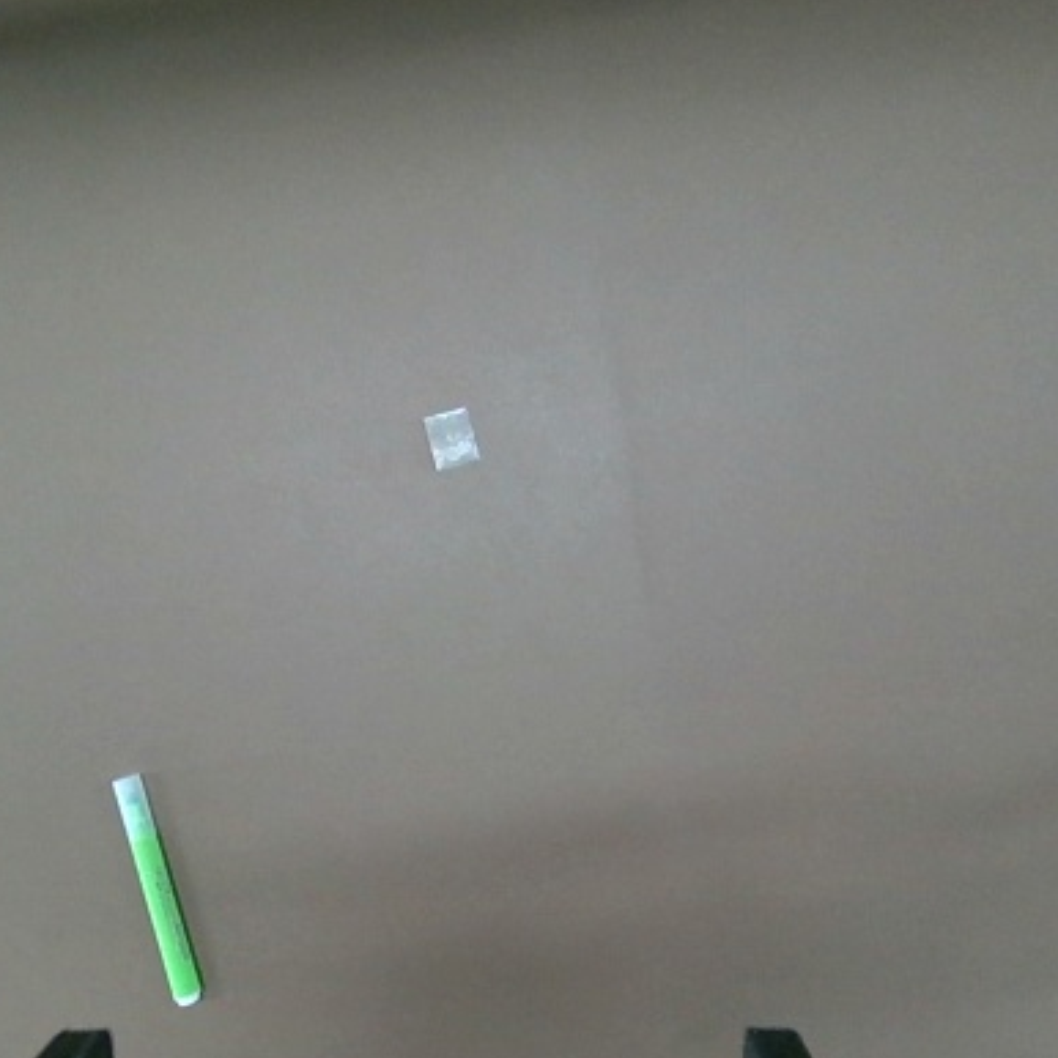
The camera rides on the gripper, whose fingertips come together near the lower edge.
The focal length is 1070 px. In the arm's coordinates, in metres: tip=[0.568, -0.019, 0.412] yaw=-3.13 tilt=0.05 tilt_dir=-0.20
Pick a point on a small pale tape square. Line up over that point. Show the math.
Small pale tape square: at (450, 431)
Spot straight below the gripper: (520, 705)
Offset right in the image ≈ -0.035 m
Offset up in the image ≈ 0.148 m
Image right, in the arm's axes = (cos(yaw), sin(yaw)) = (cos(-3.13), sin(-3.13)) = (-1.000, -0.012)
Image up, in the arm's axes = (-sin(yaw), cos(yaw)) = (0.012, -1.000)
Move = offset right × image right + offset up × image up = -0.035 × (-1.000, -0.012) + 0.148 × (0.012, -1.000) = (0.037, -0.148) m
Goal = tip + move = (0.568, -0.019) + (0.037, -0.148) = (0.605, -0.167) m
Length of the move = √(0.037² + (-0.148)²) = 0.153 m
Lined up before the move (within 0.02 m)? 0.153 ≥ 0.02, so no
